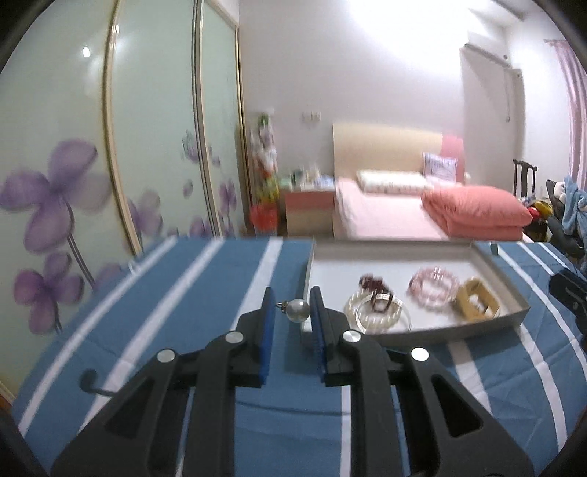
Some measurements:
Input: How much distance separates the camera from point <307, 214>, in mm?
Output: 2016 mm.
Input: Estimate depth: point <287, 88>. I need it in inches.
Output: 72.4 in.
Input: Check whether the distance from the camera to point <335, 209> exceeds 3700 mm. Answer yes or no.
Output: No.
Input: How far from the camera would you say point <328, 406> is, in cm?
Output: 16.1 cm.
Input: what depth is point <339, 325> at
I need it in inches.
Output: 3.4 in.
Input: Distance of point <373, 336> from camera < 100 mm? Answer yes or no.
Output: No.
